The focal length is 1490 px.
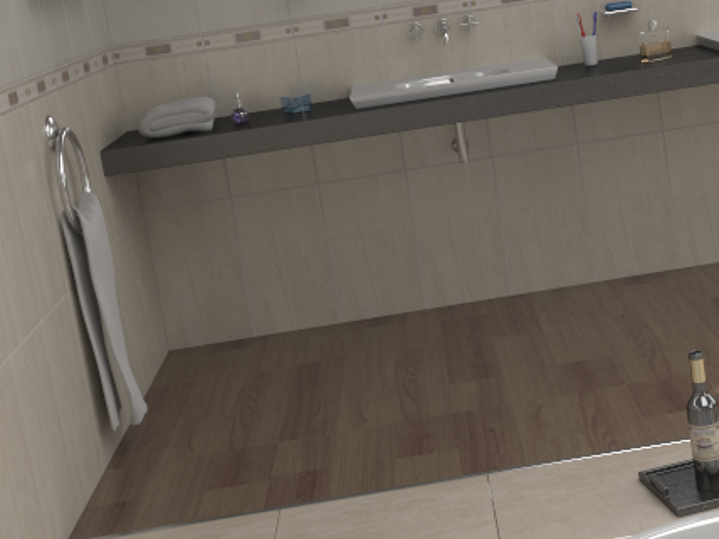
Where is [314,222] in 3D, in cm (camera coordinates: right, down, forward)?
(-15, -16, 521)

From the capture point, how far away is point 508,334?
477 cm

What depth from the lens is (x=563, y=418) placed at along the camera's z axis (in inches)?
153

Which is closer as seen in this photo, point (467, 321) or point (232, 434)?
point (232, 434)

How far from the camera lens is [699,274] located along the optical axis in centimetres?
510

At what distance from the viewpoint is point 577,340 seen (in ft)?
15.0

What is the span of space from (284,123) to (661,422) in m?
1.58

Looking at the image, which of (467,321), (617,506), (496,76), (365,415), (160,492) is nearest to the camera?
(617,506)

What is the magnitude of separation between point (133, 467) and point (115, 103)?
4.61ft

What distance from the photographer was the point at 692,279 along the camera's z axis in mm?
5044

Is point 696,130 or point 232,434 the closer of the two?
point 232,434

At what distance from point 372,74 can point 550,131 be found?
2.12 ft

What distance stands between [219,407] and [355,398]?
0.43 m

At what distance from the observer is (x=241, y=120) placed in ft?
15.9

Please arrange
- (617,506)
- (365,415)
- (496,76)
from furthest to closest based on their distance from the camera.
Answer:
(496,76) → (365,415) → (617,506)

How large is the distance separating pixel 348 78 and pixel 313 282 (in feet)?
2.39

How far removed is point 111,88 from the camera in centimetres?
499

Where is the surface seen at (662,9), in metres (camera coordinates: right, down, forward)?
(1.04, -0.90, 5.03)

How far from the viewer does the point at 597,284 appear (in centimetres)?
520

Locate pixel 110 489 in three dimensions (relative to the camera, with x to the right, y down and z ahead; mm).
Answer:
(-637, 565, 3992)

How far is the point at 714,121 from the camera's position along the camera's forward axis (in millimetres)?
5107

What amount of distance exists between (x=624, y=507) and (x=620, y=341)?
1.28 metres

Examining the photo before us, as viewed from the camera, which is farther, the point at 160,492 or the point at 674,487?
the point at 160,492
